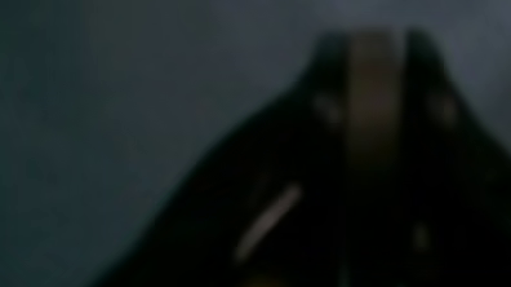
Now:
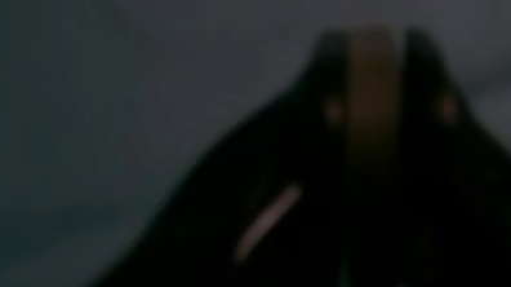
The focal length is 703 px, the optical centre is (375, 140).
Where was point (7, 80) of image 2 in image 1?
out of view
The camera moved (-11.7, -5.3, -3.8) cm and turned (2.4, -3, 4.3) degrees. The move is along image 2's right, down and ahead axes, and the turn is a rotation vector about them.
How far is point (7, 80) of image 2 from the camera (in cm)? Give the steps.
Match in image 1: out of view, so can't triangulate
Estimated depth ≈ 17.6 cm
